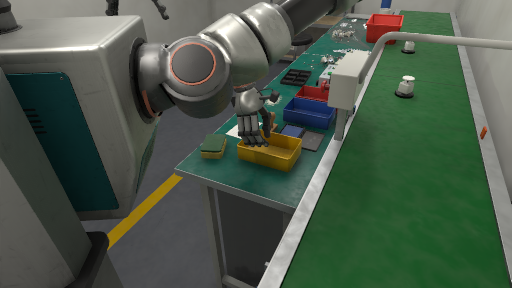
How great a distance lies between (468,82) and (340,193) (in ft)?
3.38

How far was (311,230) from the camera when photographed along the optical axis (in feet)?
2.27

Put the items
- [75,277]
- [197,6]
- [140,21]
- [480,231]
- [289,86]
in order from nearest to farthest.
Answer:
[75,277] → [140,21] → [480,231] → [289,86] → [197,6]

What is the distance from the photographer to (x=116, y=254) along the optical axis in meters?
1.52

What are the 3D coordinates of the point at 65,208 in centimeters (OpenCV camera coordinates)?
(-24.3, 8.2, 38.0)

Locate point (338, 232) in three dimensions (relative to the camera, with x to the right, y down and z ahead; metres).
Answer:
(0.190, 0.204, 0.686)

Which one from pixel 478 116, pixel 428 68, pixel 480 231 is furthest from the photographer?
pixel 428 68

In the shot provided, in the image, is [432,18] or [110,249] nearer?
[110,249]

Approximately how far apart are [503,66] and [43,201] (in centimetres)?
171.3

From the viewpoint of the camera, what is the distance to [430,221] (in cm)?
70.7

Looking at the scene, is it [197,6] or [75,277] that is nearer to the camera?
[75,277]

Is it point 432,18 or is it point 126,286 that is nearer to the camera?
point 126,286

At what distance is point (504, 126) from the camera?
114.3 centimetres

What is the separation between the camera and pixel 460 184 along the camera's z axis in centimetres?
81.1

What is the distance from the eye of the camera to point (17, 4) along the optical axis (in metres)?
2.24

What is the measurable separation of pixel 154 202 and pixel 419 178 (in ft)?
4.87

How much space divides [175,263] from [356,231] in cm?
107.5

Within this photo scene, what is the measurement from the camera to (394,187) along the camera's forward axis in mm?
807

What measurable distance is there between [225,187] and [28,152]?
543mm

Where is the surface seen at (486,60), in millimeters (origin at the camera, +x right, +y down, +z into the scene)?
(1245, -451, 1610)

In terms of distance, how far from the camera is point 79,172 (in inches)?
16.41

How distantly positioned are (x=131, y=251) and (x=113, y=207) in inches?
48.84

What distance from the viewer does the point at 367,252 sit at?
641 millimetres
